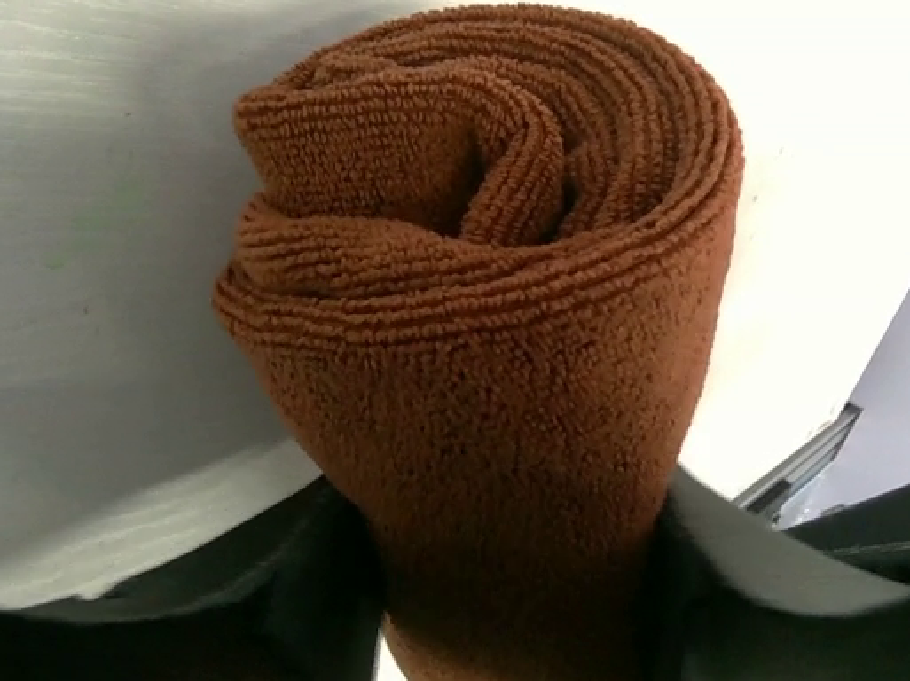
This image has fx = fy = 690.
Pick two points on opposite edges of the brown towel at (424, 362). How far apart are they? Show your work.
Real size ≈ 5.7 cm
Edges: (238, 342), (699, 392)
Size in pixels = √((699 − 238)² + (392 − 342)²) = 464 px
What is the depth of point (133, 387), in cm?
11.7
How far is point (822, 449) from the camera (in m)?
0.721
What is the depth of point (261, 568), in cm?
7.6
